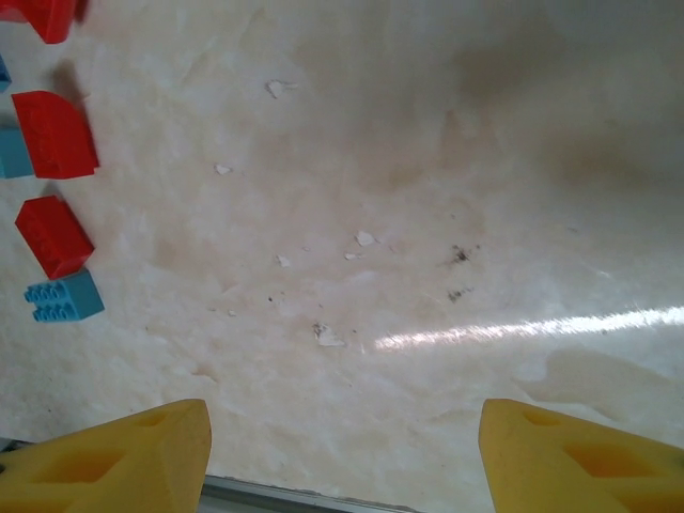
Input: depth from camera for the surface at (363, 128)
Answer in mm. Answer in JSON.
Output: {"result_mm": 162}
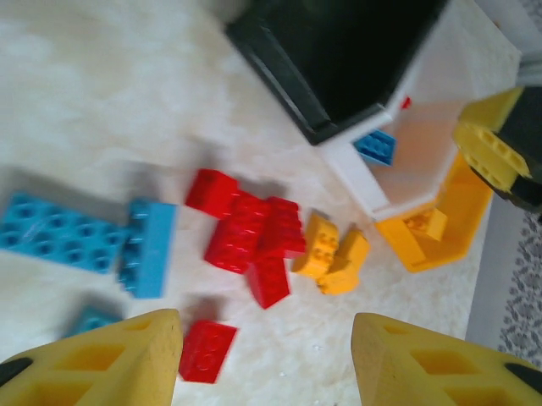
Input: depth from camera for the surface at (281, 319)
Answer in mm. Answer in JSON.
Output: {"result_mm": 337}
